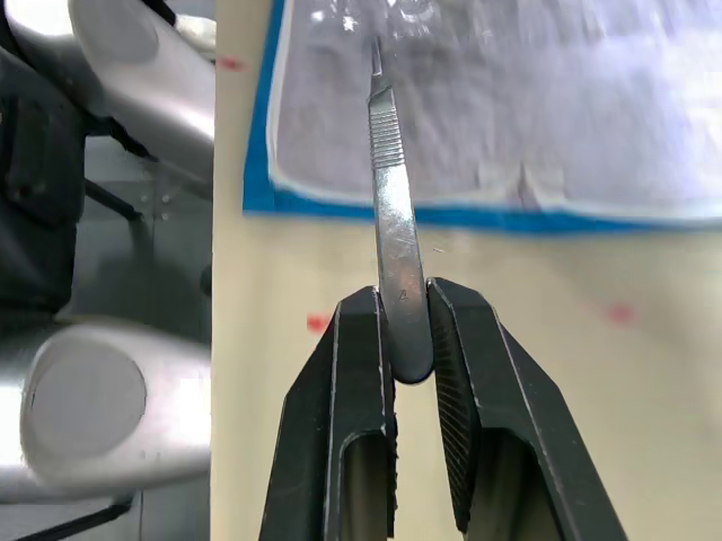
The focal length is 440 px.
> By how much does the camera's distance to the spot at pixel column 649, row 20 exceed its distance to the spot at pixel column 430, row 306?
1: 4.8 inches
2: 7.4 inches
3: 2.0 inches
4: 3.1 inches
4
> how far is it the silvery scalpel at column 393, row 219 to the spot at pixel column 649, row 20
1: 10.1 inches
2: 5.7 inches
2
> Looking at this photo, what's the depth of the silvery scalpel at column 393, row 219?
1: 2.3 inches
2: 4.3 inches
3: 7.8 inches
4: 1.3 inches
2
